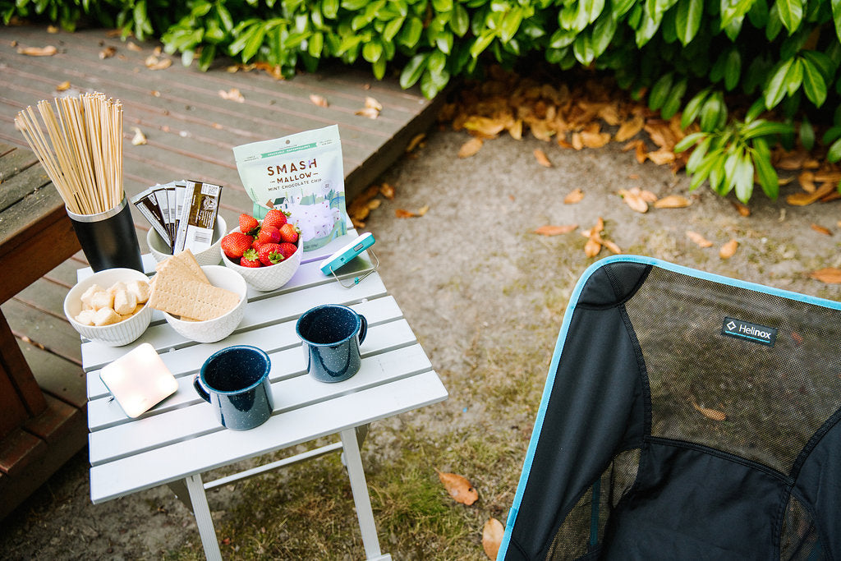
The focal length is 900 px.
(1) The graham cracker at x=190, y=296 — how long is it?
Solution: 0.4 feet.
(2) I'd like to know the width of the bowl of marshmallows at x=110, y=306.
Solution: 0.4 feet.
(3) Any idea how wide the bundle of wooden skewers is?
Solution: 0.4 feet.
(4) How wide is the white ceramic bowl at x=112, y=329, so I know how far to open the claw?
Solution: 0.4 feet.
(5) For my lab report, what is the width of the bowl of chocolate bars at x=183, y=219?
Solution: 0.4 feet.
